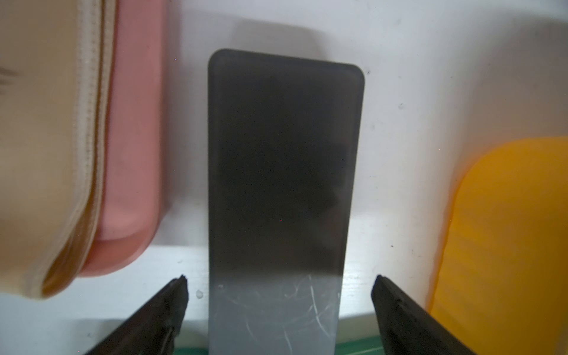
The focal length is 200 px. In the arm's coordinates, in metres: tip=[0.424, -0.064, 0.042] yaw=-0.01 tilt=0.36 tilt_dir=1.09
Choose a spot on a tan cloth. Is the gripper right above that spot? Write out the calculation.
Tan cloth: at (52, 48)
Spot straight below the gripper: (279, 279)
Offset right in the picture ≈ -0.095 m
Offset up in the picture ≈ 0.102 m
Picture right, in the arm's axes = (cos(yaw), sin(yaw)) = (cos(-0.01), sin(-0.01)) = (1.000, -0.010)
Picture up, in the arm's axes = (-sin(yaw), cos(yaw)) = (0.010, 1.000)
Move = offset right × picture right + offset up × picture up = -0.095 × (1.000, -0.010) + 0.102 × (0.010, 1.000) = (-0.094, 0.103) m
Target = tip + move = (0.424, -0.064) + (-0.094, 0.103) = (0.330, 0.039) m
Length of the move = √((-0.094)² + 0.103²) = 0.139 m
Lined up (within 0.02 m)? 0.139 ≥ 0.02, so no
